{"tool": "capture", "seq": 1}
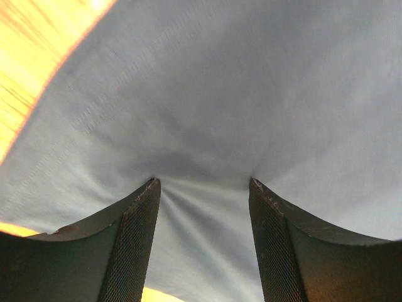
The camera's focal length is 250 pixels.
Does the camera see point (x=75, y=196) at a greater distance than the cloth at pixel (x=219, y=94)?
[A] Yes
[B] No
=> A
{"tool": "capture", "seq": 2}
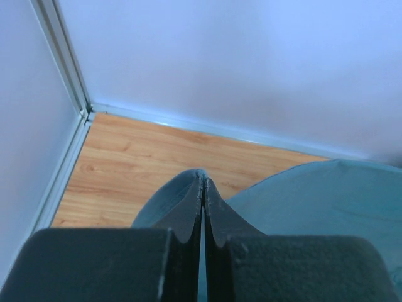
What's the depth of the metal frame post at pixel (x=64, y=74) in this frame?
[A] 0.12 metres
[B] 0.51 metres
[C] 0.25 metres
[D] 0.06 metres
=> B
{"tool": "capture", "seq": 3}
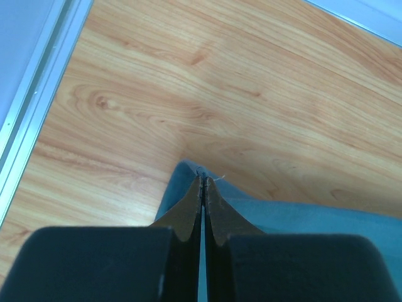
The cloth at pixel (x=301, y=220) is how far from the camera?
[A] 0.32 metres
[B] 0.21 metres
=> B
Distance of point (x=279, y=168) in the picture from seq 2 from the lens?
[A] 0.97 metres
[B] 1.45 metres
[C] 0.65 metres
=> C
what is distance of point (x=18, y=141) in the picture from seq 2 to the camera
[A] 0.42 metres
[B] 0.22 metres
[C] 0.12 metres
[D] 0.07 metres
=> A
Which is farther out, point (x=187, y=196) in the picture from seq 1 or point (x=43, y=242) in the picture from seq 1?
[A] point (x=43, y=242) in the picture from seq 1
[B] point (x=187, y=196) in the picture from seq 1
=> B
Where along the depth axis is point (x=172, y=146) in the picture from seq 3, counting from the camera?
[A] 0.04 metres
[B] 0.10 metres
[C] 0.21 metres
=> C
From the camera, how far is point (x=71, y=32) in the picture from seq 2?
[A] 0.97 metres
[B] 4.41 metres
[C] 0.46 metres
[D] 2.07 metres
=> C
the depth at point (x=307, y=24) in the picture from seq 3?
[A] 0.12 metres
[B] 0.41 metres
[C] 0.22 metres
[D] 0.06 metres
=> C
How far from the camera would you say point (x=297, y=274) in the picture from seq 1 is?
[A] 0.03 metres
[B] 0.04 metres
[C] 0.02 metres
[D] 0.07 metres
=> D
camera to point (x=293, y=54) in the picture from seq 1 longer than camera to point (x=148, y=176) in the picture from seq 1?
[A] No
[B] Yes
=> A
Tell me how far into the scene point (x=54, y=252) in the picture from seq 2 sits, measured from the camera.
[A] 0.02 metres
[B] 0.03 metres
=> B
